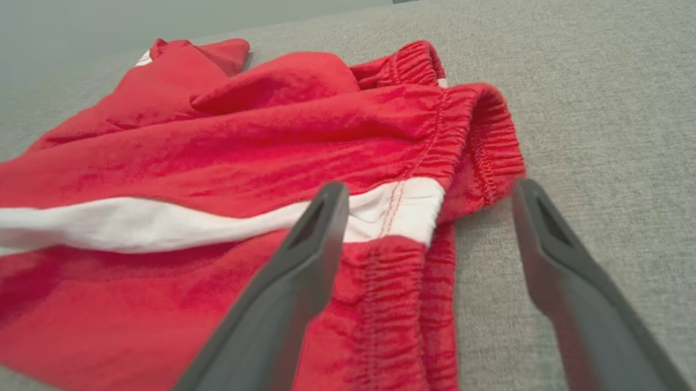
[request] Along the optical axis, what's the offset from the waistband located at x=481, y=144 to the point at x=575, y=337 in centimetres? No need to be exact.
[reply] -8
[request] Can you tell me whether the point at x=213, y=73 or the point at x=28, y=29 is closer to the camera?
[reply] point at x=213, y=73
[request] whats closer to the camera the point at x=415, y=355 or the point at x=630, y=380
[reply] point at x=630, y=380
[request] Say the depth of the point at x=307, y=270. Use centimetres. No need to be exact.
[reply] 8
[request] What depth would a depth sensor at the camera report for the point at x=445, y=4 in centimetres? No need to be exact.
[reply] 31
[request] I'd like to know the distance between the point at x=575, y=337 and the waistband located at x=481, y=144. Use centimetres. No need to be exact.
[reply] 9
